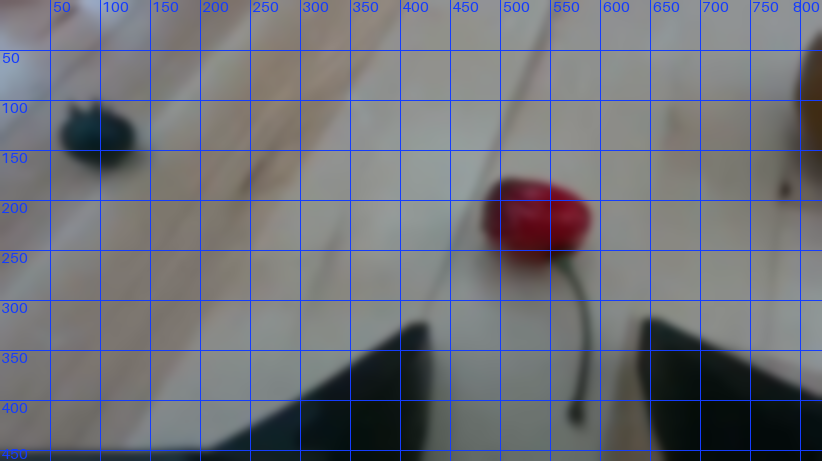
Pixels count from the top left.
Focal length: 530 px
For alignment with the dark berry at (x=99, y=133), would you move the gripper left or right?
left
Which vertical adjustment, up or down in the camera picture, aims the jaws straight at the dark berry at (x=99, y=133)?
up
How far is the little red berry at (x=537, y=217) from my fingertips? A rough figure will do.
0.03 meters
